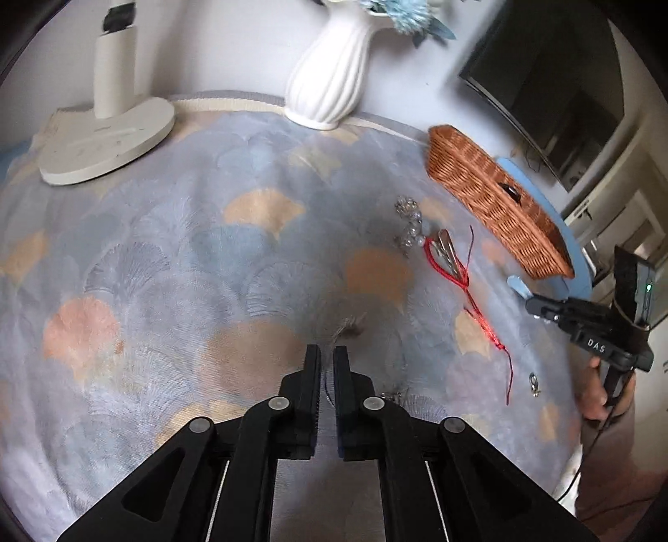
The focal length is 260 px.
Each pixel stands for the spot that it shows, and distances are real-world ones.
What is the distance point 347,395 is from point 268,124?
276 mm

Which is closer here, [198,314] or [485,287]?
[198,314]

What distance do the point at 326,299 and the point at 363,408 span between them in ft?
0.28

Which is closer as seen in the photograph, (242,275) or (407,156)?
(242,275)

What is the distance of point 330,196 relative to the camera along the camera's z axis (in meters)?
0.21

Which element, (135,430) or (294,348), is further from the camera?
(294,348)

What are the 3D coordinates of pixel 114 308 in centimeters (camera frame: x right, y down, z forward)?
(-11.2, 1.2, 10.0)

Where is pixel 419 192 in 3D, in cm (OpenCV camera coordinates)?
(10.7, -10.8, 27.5)

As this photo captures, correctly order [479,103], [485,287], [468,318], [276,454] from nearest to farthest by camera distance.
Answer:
1. [276,454]
2. [468,318]
3. [485,287]
4. [479,103]

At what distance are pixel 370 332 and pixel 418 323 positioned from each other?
0.04m

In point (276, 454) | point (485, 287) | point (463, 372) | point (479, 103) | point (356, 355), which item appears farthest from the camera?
point (479, 103)

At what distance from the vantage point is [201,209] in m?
0.15

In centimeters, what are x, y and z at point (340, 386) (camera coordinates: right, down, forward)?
(0.4, 3.5, 8.3)

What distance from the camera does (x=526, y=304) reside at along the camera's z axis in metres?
0.22

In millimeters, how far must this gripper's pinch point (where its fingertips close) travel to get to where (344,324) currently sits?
23

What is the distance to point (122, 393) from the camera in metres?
0.08

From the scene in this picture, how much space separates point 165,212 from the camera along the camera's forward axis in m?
0.14

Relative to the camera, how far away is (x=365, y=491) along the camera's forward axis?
0.321ft

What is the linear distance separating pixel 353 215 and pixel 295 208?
0.05 meters

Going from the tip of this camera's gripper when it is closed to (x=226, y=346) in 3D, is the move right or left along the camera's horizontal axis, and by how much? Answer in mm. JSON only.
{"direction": "left", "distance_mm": 49}

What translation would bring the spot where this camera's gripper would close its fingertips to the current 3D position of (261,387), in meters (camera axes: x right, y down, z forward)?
(-0.031, 0.014, -0.019)

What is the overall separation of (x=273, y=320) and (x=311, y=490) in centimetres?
9.0

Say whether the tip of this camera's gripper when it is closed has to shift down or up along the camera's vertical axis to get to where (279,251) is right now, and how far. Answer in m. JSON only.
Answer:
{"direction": "up", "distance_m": 0.056}

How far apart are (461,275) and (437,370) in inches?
4.15

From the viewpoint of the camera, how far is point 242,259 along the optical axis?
14.6cm

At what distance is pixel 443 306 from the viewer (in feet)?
0.61

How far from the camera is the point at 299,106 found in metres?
0.24
